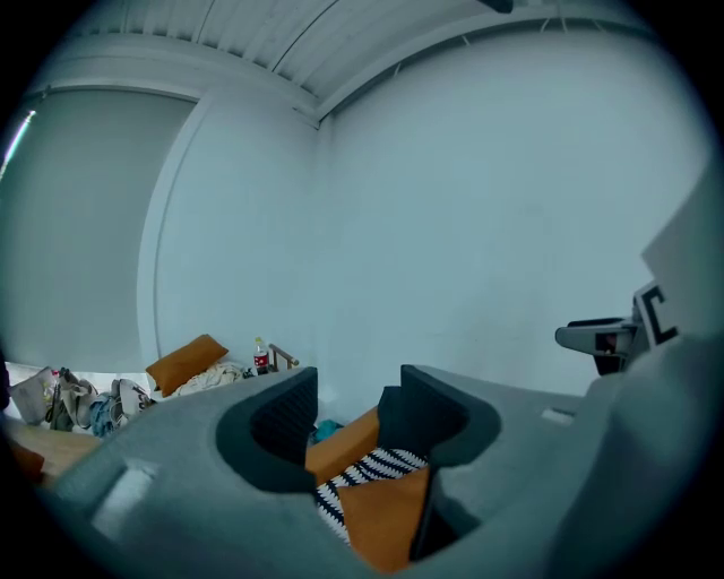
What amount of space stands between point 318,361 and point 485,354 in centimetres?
103.7

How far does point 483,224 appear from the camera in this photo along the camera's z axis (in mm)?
560

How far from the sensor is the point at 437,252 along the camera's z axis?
68.3 cm

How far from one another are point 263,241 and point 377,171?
0.815m

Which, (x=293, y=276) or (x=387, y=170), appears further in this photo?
(x=293, y=276)

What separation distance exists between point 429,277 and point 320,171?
117.4cm

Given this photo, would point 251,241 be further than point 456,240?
Yes

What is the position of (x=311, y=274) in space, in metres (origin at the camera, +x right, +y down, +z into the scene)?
(-0.361, -0.099, 1.214)

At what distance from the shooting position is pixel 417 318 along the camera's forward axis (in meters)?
0.728

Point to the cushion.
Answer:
(385, 519)

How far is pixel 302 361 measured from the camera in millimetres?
1129

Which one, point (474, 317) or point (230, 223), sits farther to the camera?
point (230, 223)

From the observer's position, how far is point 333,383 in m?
1.061

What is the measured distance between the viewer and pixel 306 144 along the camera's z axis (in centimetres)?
115.6

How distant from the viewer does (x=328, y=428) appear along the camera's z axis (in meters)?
0.851

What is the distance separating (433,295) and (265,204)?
3.678 feet

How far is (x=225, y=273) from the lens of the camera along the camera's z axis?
79.7 cm

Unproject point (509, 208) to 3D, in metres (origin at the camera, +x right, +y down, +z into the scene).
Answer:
(0.564, -0.302, 0.493)
